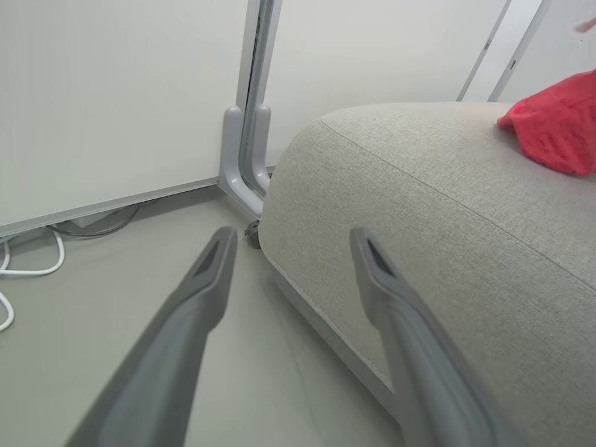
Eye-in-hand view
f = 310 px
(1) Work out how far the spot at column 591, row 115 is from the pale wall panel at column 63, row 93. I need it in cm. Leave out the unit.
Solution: 62.9
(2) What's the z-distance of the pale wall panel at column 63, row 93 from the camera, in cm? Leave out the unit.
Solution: 40.9
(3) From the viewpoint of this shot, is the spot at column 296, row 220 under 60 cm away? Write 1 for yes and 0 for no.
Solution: 1
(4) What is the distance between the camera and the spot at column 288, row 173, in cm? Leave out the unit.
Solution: 39.9
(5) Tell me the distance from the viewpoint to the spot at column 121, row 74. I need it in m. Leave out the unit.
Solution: 0.444
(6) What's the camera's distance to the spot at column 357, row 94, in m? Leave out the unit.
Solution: 0.848
